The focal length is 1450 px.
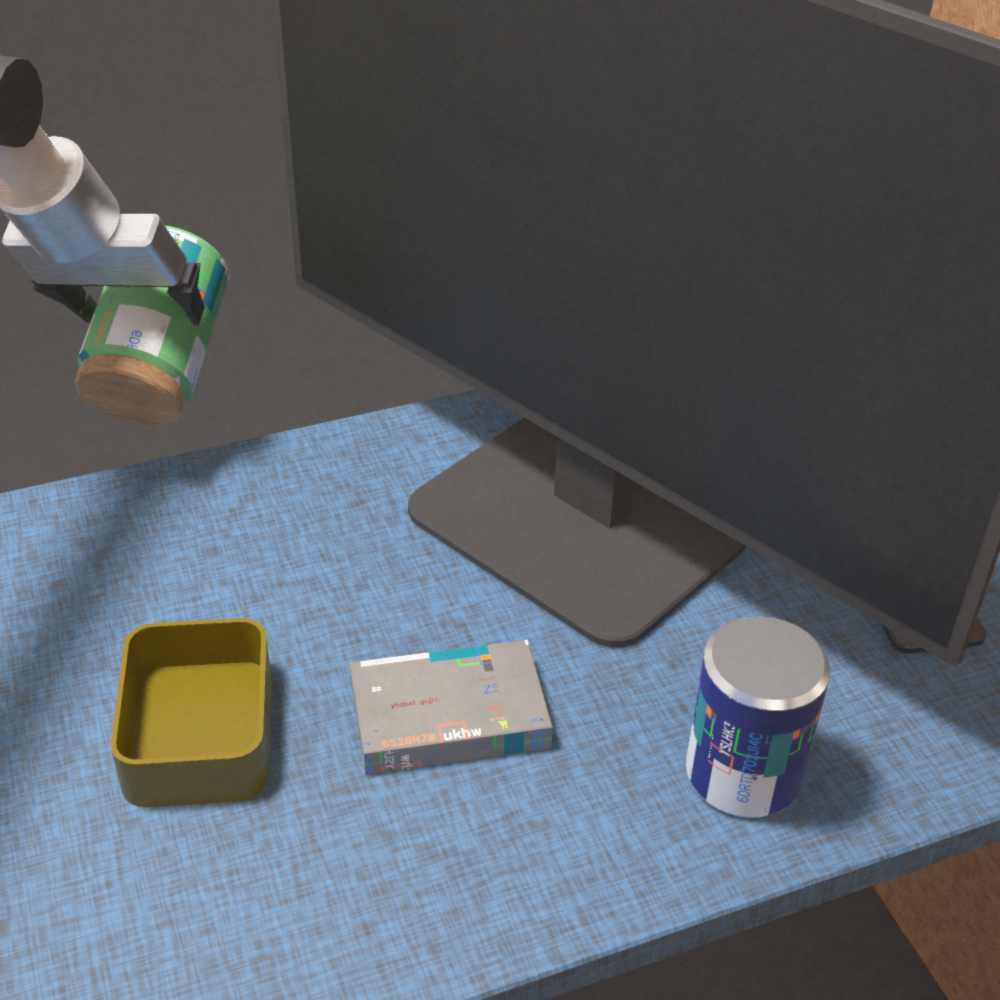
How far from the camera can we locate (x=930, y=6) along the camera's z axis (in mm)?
3409

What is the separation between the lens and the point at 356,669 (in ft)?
3.13

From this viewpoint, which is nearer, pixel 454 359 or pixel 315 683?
pixel 315 683

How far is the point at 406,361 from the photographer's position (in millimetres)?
2315

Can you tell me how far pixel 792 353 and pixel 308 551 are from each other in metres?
0.40

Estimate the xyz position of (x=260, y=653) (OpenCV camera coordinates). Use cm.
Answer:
(-16.1, 10.3, 97.1)

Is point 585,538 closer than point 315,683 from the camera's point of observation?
No

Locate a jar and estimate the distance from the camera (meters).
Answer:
(150, 343), 1.046 meters

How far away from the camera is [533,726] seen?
922 millimetres

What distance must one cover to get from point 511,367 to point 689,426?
16.0 centimetres

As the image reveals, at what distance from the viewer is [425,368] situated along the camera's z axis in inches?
90.63

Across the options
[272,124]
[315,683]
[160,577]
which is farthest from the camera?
[272,124]

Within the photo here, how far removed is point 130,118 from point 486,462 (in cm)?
205.9

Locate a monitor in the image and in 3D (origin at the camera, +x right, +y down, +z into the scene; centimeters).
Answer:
(676, 285), at (10.9, -13.3, 89.7)

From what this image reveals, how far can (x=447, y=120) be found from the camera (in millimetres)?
969

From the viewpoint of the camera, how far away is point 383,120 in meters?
1.01

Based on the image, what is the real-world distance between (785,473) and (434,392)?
1381 millimetres

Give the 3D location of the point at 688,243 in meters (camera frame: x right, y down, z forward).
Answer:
(0.114, -0.155, 0.873)

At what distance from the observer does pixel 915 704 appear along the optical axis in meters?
0.97
